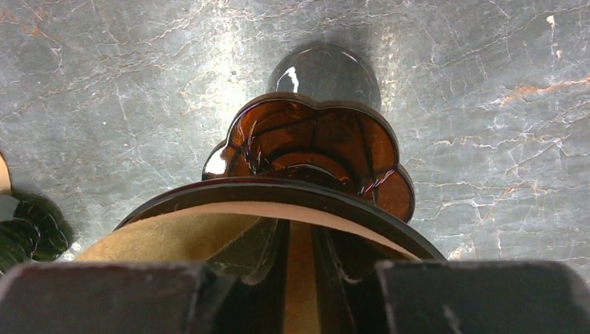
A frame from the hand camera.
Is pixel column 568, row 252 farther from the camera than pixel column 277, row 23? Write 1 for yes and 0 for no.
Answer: 1
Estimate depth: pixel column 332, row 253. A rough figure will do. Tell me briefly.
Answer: 3 inches, roughly.
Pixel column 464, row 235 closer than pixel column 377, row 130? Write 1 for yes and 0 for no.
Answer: 0
